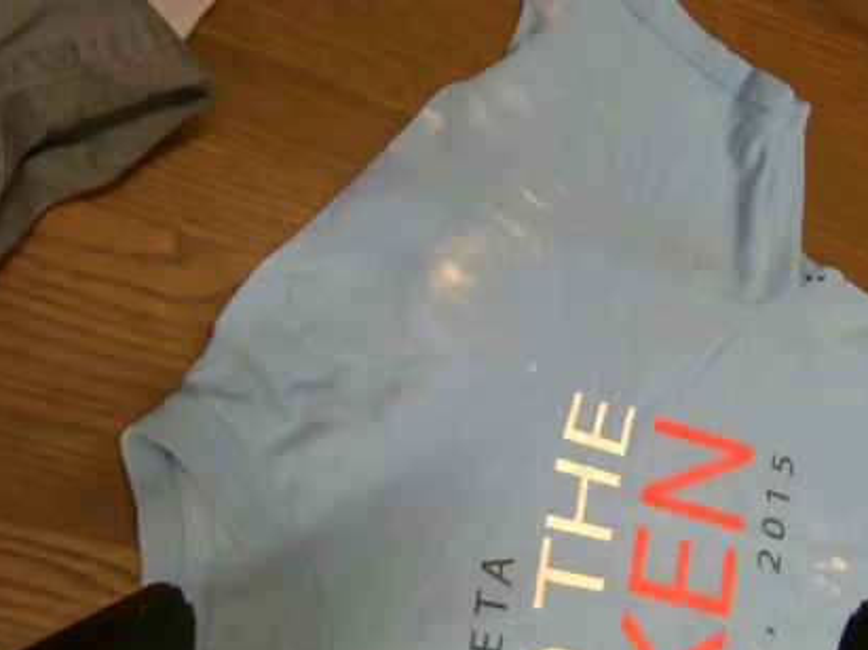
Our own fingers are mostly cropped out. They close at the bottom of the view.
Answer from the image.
The sideways and vertical offset from the gripper's axis to the grey garment near (15, 96) is 15.6 cm to the left and 5.9 cm up.
The z-distance from the camera to the grey garment near (15, 96) is 21.0 cm.
